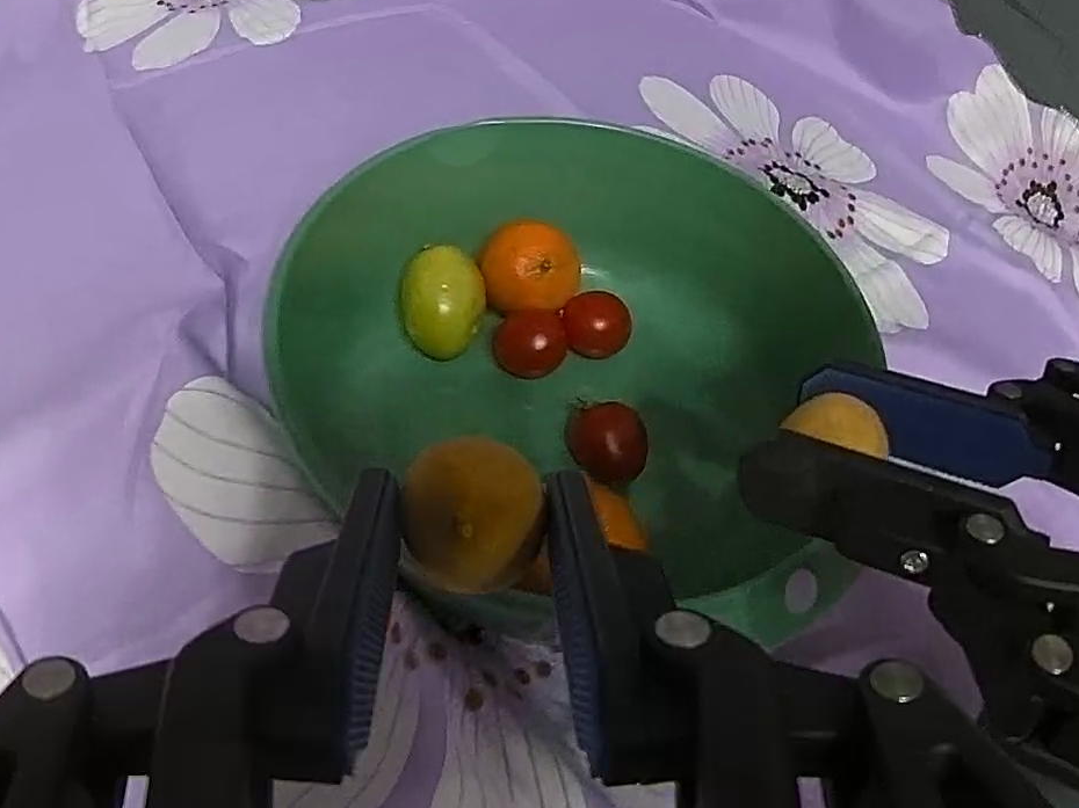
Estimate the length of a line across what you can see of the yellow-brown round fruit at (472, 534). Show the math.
True size ~ 2.6 cm
Edges: (472, 435), (472, 592)
Size in the image = 592 - 435 = 157 px
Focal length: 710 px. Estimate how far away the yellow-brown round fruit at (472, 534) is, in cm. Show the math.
Distance from the camera = focal length * true size / size in the image = 710 * 2.6 / 157 = 11.8 cm
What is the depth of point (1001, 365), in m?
0.333
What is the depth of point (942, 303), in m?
0.369
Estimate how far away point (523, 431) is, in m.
0.277
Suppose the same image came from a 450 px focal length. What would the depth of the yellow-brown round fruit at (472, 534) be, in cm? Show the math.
Distance from the camera = focal length * true size / size in the image = 450 * 2.6 / 157 = 7.5 cm
